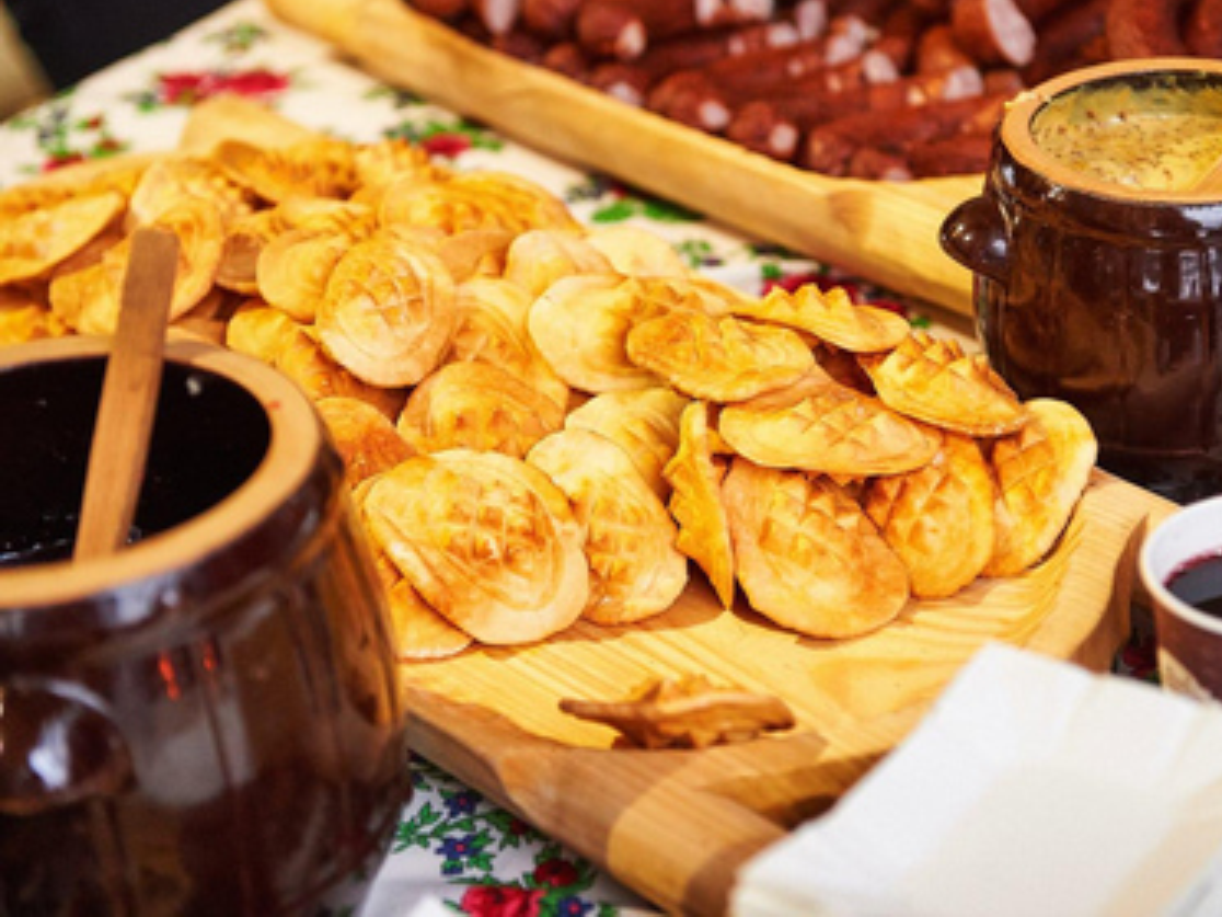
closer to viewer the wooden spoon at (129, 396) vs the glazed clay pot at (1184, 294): The wooden spoon.
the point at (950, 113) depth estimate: 1159 millimetres.
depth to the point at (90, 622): 648 millimetres.
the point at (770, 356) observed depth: 830 millimetres.
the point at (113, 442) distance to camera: 697 millimetres.
